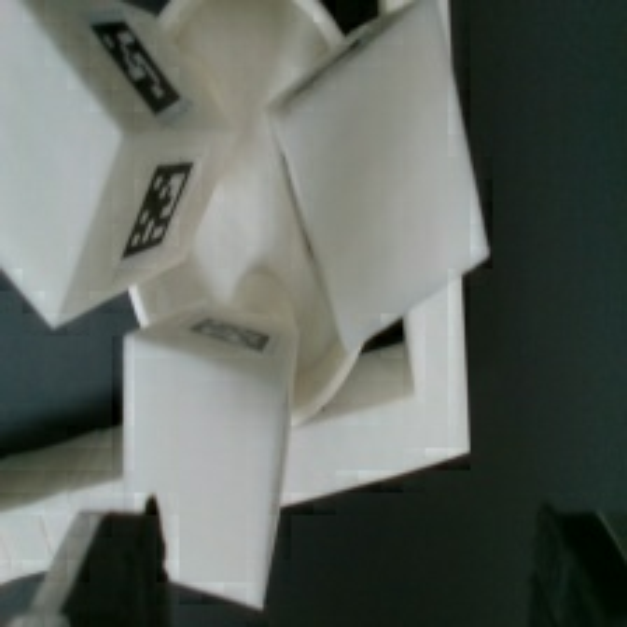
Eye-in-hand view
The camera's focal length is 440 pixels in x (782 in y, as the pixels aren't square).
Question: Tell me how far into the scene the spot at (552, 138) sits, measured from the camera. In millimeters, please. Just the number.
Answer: 185

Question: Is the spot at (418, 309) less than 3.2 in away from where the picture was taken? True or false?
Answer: false

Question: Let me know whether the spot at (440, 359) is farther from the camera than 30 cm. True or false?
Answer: false

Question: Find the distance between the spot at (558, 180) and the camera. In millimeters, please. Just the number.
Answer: 189

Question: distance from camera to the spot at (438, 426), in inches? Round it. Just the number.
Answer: 7

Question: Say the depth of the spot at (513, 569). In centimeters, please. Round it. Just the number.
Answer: 23

